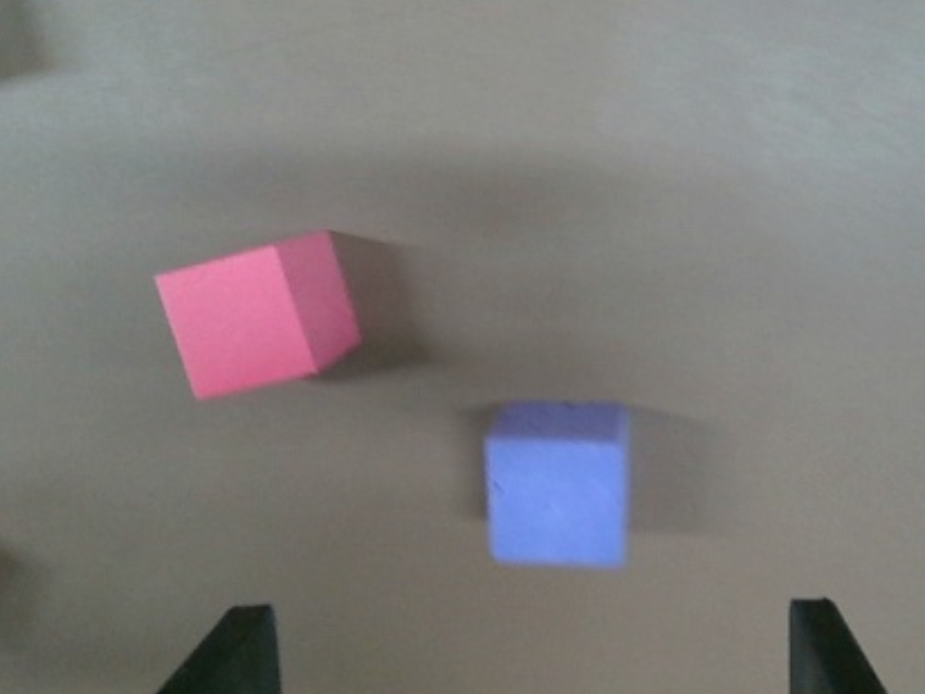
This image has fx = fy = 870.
How far do I need to slide sideways to line up with the red block at (x=261, y=315)? (Unit: mm) Answer in JSON. Count right as positive.
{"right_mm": -131}
How far are the tips of the gripper jaws from the light-blue cube at (x=555, y=459)? (Unit: mm) Answer in JSON.
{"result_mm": 216}
Compute the distance along the gripper's forward axis from the finger tips to the red block at (x=261, y=315). (Unit: mm) Answer in JSON.
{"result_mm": 217}
